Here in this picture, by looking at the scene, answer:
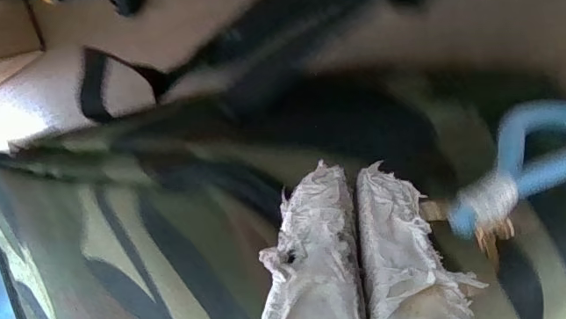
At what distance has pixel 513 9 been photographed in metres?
0.255

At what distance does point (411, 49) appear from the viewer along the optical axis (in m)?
0.301

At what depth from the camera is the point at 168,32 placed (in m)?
0.481

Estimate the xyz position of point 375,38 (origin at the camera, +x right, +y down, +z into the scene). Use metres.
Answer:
(0.051, -0.065, 0.316)

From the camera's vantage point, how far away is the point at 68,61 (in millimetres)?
640

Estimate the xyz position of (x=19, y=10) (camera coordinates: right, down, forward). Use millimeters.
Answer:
(-290, -162, 653)

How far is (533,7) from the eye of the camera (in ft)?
0.816

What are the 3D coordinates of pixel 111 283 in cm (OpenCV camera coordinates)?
(-7.8, 5.7, 25.6)

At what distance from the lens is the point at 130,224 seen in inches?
8.89

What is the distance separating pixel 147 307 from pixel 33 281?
12.7cm

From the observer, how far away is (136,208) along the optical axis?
218mm

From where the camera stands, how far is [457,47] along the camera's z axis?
0.280 metres

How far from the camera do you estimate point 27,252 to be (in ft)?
1.052
